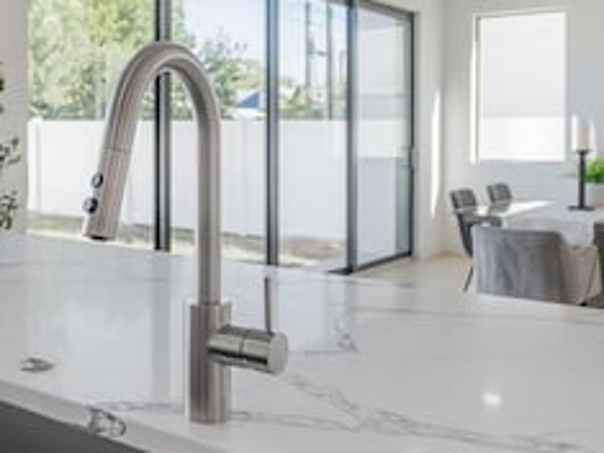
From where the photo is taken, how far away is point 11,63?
392cm

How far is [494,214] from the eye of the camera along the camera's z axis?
5174 millimetres

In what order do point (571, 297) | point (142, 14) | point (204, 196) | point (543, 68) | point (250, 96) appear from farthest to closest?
point (543, 68) > point (250, 96) > point (142, 14) > point (571, 297) > point (204, 196)

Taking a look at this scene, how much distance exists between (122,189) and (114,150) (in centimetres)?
4

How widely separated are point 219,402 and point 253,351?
0.08 m

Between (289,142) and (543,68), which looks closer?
(289,142)

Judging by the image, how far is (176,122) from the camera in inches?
204

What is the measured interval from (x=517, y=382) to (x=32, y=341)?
0.62 metres

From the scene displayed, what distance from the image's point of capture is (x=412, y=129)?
333 inches

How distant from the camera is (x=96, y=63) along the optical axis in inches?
184

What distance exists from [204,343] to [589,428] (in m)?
0.39

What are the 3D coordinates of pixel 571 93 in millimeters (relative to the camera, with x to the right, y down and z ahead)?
(2244, -1127, 8521)

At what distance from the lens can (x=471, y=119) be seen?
29.3ft

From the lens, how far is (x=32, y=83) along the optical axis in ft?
13.7

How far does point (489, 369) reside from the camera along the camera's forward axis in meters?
1.18

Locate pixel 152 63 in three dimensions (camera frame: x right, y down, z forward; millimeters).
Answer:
(-147, -160, 890)

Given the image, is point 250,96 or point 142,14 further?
point 250,96

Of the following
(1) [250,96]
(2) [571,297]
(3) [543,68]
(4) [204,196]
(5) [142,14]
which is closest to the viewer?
(4) [204,196]

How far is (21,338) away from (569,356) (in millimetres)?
724

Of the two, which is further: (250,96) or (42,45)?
(250,96)

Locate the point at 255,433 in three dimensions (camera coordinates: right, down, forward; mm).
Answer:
(-47, 204, 901)

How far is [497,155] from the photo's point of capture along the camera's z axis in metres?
8.95

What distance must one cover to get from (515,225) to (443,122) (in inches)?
175
